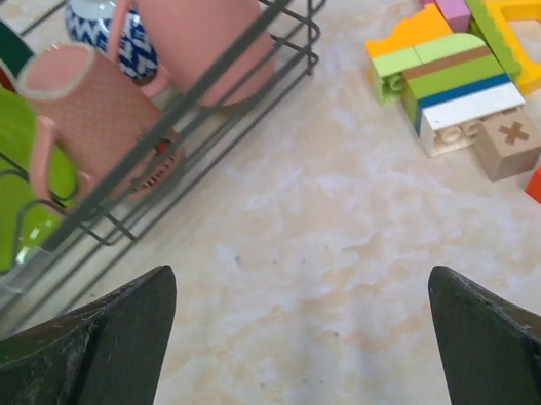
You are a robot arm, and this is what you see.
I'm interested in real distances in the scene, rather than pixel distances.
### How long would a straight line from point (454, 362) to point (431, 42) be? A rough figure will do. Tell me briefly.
Roughly 10 inches in a straight line.

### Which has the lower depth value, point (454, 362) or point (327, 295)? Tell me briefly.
Point (454, 362) is nearer the lens.

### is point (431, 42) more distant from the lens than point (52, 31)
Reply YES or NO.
NO

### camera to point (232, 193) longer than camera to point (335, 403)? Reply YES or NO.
YES

